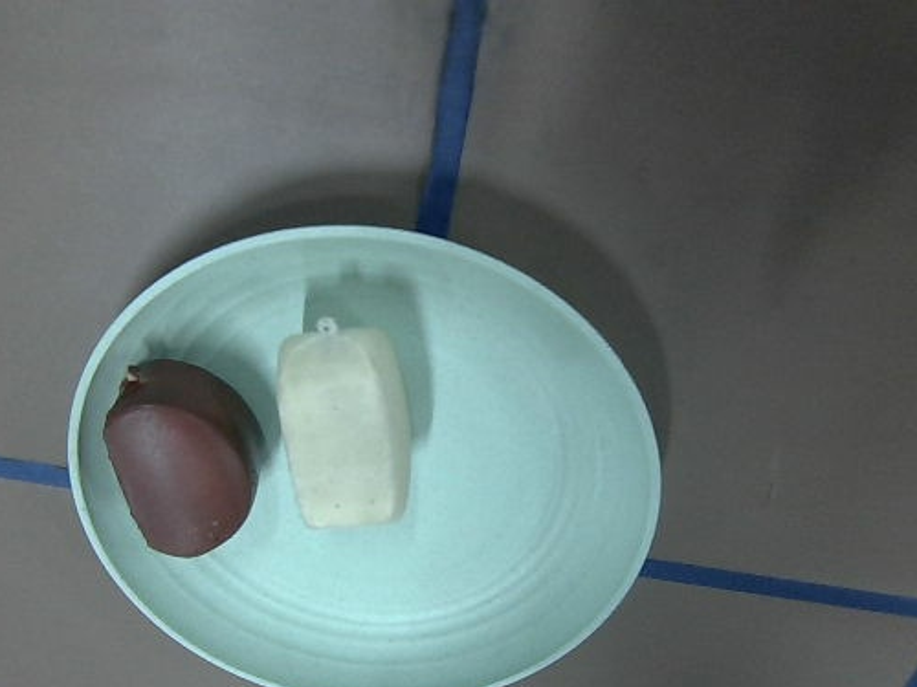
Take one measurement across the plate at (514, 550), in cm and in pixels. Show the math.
True size ≈ 19.6 cm
Opposite edges: (70, 466), (659, 466)
Apparent size = 659 − 70 = 589 px
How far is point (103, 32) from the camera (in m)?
0.24
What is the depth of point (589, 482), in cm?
30.3
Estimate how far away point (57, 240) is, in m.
0.27
